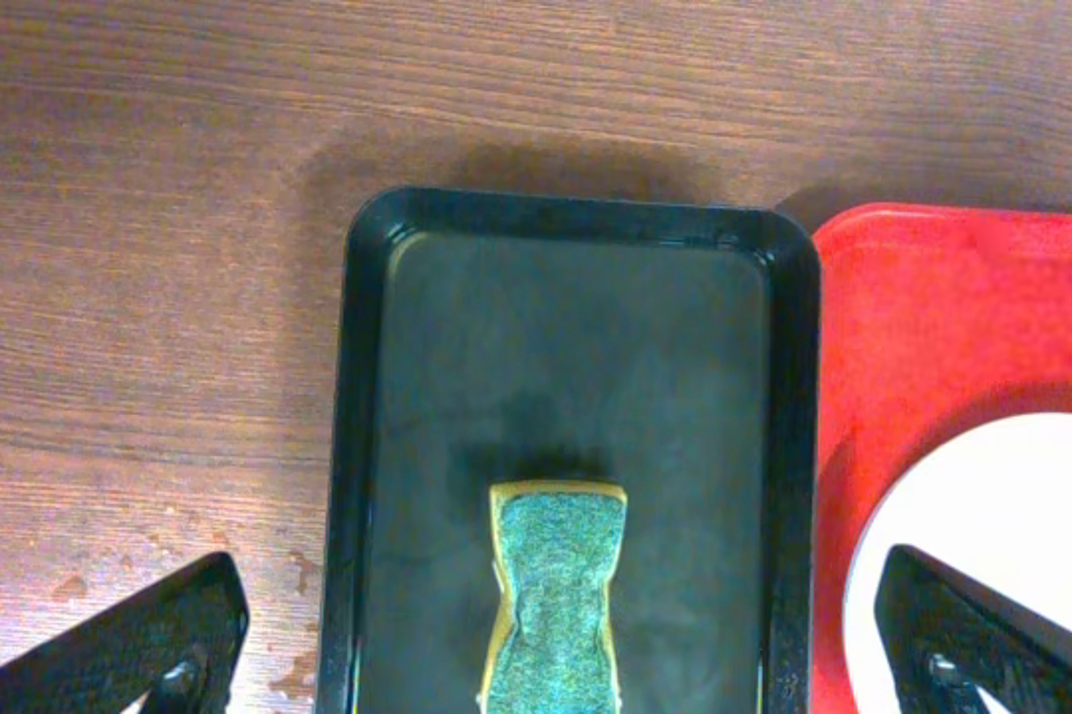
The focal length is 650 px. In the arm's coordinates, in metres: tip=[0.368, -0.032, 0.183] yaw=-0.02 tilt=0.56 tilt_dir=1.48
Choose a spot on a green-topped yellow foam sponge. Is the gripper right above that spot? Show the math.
Green-topped yellow foam sponge: at (556, 516)
Spot straight below the gripper: (544, 483)
Offset right in the image ≈ 0.004 m
Offset up in the image ≈ -0.013 m
Image right, in the arm's axes = (cos(yaw), sin(yaw)) = (cos(-0.02), sin(-0.02)) = (1.000, -0.020)
Image up, in the arm's axes = (-sin(yaw), cos(yaw)) = (0.020, 1.000)
Move = offset right × image right + offset up × image up = 0.004 × (1.000, -0.020) + (-0.013) × (0.020, 1.000) = (0.004, -0.013) m
Target = tip + move = (0.368, -0.032) + (0.004, -0.013) = (0.372, -0.045) m
Length of the move = √(0.004² + (-0.013)²) = 0.014 m
Lined up (within 0.02 m)? 0.014 < 0.02, so yes
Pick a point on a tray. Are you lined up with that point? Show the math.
Tray: at (578, 334)
Spot straight below the gripper: (544, 483)
Offset right in the image ≈ 0.015 m
Offset up in the image ≈ 0.064 m
Image right, in the arm's axes = (cos(yaw), sin(yaw)) = (cos(-0.02), sin(-0.02)) = (1.000, -0.020)
Image up, in the arm's axes = (-sin(yaw), cos(yaw)) = (0.020, 1.000)
Move = offset right × image right + offset up × image up = 0.015 × (1.000, -0.020) + 0.064 × (0.020, 1.000) = (0.016, 0.064) m
Target = tip + move = (0.368, -0.032) + (0.016, 0.064) = (0.384, 0.032) m
Length of the move = √(0.016² + 0.064²) = 0.066 m
Lined up (within 0.02 m)? 0.066 ≥ 0.02, so no
